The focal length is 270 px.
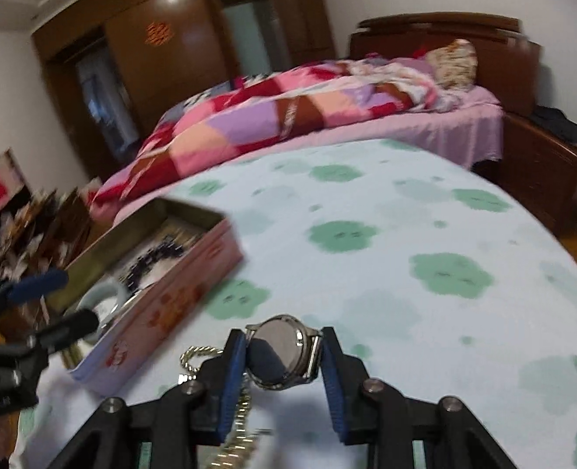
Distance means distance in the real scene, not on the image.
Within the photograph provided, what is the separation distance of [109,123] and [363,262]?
4.789 metres

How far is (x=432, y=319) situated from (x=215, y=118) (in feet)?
3.189

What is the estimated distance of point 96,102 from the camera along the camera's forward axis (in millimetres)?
2985

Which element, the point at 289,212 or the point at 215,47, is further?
the point at 215,47

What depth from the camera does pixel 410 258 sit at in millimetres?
206

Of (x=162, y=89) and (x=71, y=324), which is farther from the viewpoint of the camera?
(x=162, y=89)

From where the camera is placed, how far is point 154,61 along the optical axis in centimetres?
232.7

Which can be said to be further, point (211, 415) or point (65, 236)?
point (65, 236)

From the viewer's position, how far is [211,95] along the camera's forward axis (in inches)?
68.07

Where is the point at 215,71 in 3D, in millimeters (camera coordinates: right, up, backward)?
(-822, 1955, -2658)

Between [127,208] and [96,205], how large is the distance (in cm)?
15.5

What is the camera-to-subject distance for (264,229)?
28.4 cm

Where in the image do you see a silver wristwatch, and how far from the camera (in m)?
(281, 355), 0.101 m

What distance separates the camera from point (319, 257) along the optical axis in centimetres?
23.4

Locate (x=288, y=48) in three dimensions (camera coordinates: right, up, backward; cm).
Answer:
(2.4, 224.3, -265.7)

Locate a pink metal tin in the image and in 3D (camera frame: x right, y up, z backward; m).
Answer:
(165, 315), at (-0.100, -0.064, -0.194)

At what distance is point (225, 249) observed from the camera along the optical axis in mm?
239

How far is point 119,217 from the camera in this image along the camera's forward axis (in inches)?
32.31

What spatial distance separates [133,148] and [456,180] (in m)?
4.739
